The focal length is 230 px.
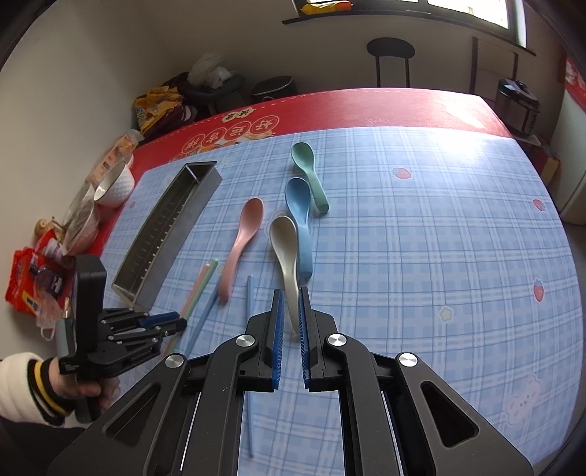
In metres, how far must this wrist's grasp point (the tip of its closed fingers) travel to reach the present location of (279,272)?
0.15

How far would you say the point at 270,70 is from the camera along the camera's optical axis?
998 millimetres

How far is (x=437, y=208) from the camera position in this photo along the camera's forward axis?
0.832 ft

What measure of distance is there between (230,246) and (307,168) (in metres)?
0.17

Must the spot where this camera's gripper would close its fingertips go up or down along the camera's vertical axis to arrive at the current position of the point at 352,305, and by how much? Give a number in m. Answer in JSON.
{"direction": "down", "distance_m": 0.030}

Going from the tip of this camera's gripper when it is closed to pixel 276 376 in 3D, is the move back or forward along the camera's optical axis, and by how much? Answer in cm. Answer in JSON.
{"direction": "back", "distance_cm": 6.5}

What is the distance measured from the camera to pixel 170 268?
334 millimetres

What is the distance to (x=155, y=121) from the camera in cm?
75.7

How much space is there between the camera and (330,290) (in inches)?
9.72

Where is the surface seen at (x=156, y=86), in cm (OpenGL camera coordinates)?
(-77.2, 91.7, -91.0)

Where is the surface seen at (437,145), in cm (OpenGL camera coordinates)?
(26.2, 17.3, -30.7)

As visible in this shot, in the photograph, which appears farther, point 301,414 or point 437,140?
point 437,140

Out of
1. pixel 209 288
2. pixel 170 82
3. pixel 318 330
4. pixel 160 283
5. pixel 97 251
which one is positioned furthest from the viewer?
pixel 170 82

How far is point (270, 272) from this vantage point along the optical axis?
0.28 metres

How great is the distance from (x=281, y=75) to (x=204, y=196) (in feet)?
3.57

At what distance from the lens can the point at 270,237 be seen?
0.950 feet

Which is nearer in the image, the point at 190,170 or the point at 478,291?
the point at 478,291

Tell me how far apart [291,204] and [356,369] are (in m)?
0.26

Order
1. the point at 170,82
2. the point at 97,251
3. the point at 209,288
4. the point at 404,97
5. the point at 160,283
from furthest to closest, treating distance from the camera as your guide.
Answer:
the point at 170,82 → the point at 97,251 → the point at 404,97 → the point at 160,283 → the point at 209,288

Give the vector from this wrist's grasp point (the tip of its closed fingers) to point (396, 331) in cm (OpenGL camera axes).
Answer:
(11.0, -5.4, -7.4)

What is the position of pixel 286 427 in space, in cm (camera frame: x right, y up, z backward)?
(-0.2, -19.3, -18.0)

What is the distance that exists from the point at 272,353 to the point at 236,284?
225 millimetres

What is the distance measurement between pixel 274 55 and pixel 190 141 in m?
0.83

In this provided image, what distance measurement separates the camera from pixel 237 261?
0.994ft

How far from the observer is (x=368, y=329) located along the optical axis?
21.3 centimetres

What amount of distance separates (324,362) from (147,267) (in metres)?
0.39

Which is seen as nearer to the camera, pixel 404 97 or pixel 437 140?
pixel 437 140
